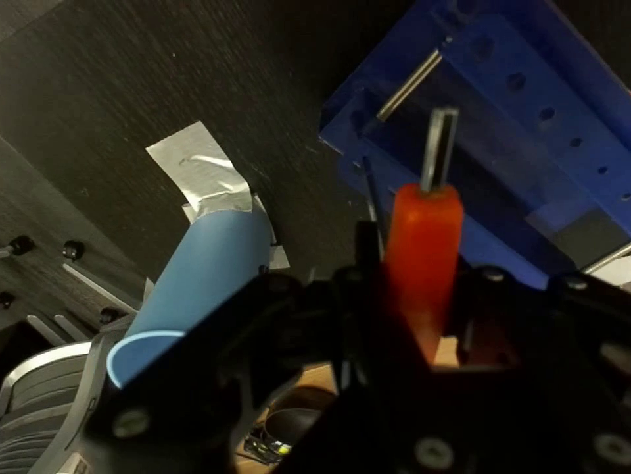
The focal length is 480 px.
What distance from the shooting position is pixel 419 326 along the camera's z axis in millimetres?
136

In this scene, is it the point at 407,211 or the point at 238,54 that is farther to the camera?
the point at 238,54

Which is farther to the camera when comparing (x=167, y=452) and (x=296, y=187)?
(x=296, y=187)

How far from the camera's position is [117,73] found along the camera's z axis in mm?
306

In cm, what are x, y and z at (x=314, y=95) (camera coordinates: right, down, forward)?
(-0.1, -8.8, 30.2)

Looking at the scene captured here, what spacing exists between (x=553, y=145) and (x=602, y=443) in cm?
19.9

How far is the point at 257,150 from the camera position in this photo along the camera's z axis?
1.086ft

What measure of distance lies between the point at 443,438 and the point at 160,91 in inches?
11.66

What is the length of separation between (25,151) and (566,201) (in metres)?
0.38

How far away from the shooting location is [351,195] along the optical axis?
1.139ft

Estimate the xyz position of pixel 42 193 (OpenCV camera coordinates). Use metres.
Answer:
(-0.947, -0.149, 1.677)

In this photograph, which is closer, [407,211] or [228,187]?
[407,211]

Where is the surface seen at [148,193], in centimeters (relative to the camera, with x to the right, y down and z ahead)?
(-12.6, -3.3, 36.5)

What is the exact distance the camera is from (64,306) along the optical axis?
206.7 cm

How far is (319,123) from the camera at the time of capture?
31.3cm

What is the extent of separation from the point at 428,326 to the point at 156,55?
246mm

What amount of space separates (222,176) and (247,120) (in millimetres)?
50

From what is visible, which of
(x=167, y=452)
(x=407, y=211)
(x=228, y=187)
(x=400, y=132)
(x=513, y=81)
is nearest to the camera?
(x=167, y=452)

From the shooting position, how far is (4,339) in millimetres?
2105

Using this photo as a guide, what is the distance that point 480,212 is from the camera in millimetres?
301

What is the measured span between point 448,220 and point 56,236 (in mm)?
1953

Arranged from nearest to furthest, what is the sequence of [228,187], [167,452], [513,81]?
[167,452]
[513,81]
[228,187]

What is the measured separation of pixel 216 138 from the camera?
0.33 meters
